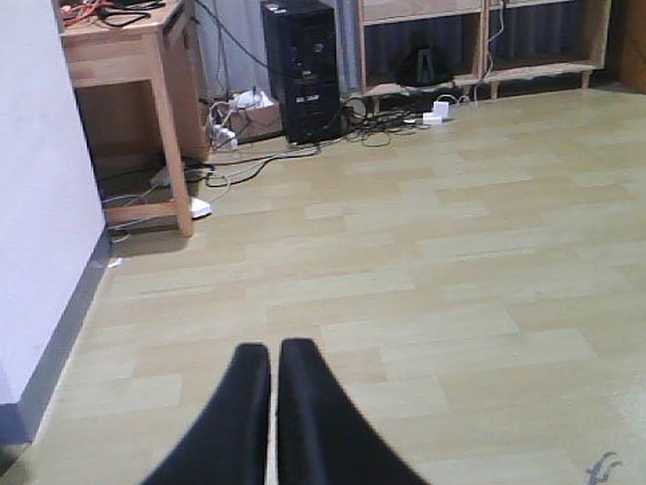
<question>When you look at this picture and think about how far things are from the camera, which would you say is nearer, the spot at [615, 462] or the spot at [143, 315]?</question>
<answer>The spot at [615, 462].</answer>
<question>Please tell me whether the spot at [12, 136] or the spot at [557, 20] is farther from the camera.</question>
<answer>The spot at [557, 20].</answer>
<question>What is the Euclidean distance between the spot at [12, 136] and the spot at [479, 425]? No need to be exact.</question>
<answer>4 feet.</answer>
